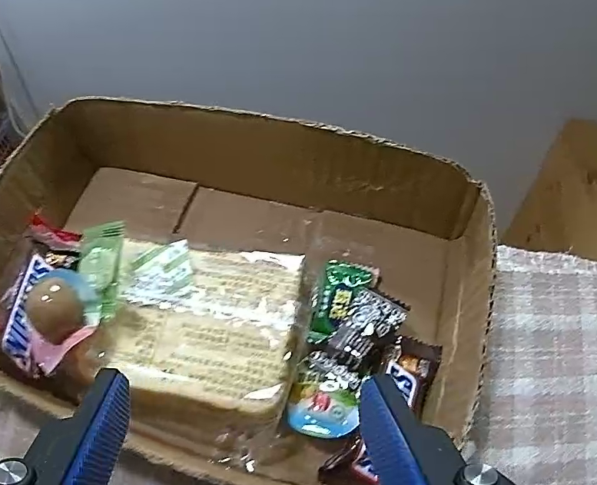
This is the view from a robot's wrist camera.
Looking through the camera, the spot at (x=40, y=7) is about 57.1 cm away.
The camera is separated from the spot at (x=382, y=151) by 24.0 cm.
In this image, the depth of the spot at (x=166, y=173) is roughly 29.7 cm.
The distance from the camera to the spot at (x=220, y=150) comes out to 27.0 cm.
